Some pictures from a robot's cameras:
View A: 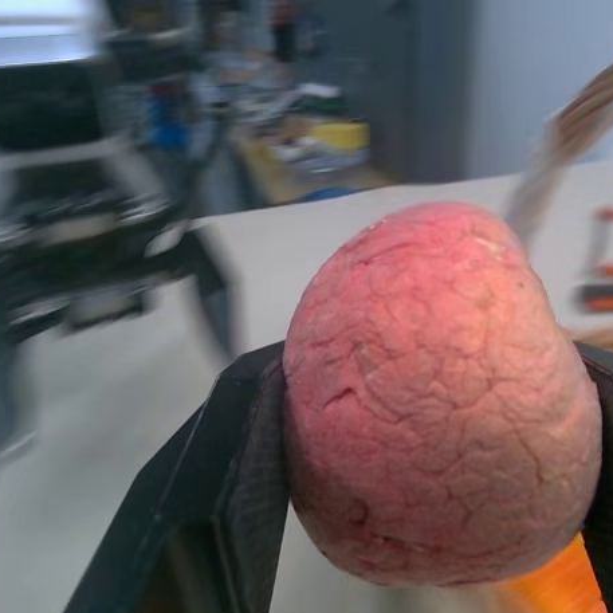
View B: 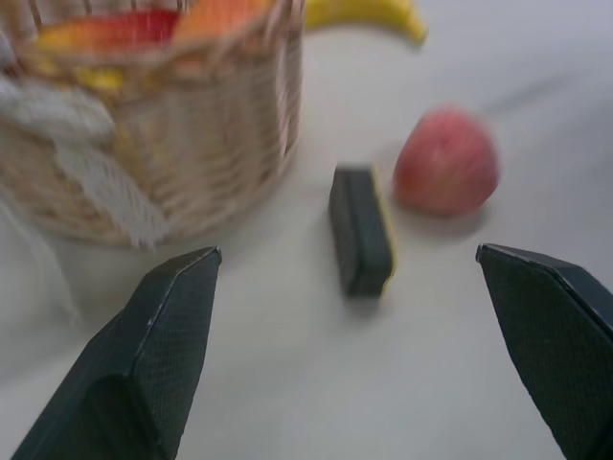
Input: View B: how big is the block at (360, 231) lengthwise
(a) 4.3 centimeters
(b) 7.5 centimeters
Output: (b)
